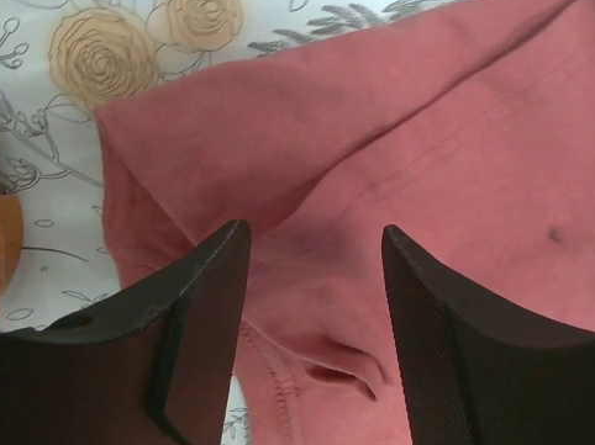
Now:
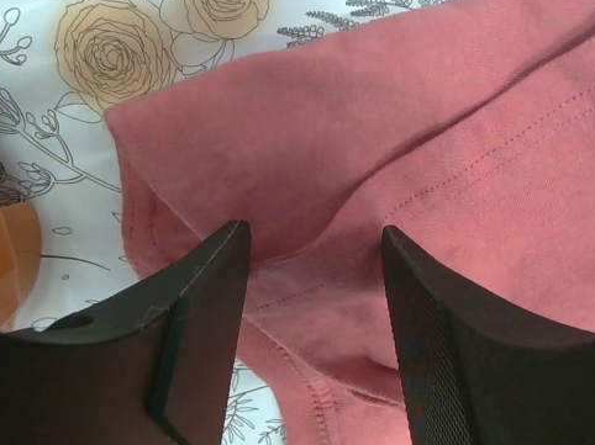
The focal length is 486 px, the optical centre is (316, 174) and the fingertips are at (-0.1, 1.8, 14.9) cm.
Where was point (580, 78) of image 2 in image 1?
[501, 88]
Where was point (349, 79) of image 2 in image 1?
[310, 85]
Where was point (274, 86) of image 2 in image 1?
[245, 89]
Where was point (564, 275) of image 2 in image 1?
[496, 260]
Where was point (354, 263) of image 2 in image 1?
[317, 248]
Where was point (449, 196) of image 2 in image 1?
[396, 189]
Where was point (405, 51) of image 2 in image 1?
[357, 62]
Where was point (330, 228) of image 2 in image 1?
[293, 216]
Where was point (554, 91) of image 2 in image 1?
[480, 99]
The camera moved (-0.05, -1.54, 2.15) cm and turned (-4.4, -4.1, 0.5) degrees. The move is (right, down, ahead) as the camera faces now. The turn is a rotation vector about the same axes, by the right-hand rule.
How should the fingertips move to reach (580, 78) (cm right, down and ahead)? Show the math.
In image 1: (501, 88)
Lens distortion: small
With the camera's turn undone = (501, 88) rotated by (4.4, 4.1, -0.5) degrees = (545, 44)
Shift in x = 545 - 580 = -35 px
Pixels from centre = 545 - 316 = 229 px
Depth = (focal length · move right - pixels from centre · move ahead) / shift = (486 · (-0.05) - 229 · 2.15) / (-35) = (-24.3 - 492.35) / (-35) = -516.65 / (-35) = 14.8 cm
Right of the camera ≈ 8.2 cm
Down from the camera ≈ -3.0 cm
Offset = (right, down, depth) - fingertips = (8.2, -3.0, 14.8) - (-0.1, 1.8, 14.9) = (8.3, -4.8, -0.1) cm
Between the fingers? no
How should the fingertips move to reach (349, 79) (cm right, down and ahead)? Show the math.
In image 1: (310, 85)
Lens distortion: small
With the camera's turn undone = (310, 85) rotated by (4.4, 4.1, -0.5) degrees = (344, 46)
Shift in y = 46 - 79 = -33 px
Pixels from centre = 46 - 174 = -128 px
Depth = (focal length · move down - pixels from centre · move ahead) / shift = (486 · (-1.54) - (-128) · 2.15) / (-33) = (-748.44 - (-275.2)) / (-33) = -473.24 / (-33) = 14.3 cm
Right of the camera = (x - centre x) · depth / focal length = (349 - 316) · 14.3 / 486 = 1.0 cm
Down from the camera = (y - centre y) · depth / focal length = (79 - 174) · 14.3 / 486 = -2.8 cm
Offset = (right, down, depth) - fingertips = (1.0, -2.8, 14.3) - (-0.1, 1.8, 14.9) = (1.1, -4.6, -0.6) cm
Between the fingers? no
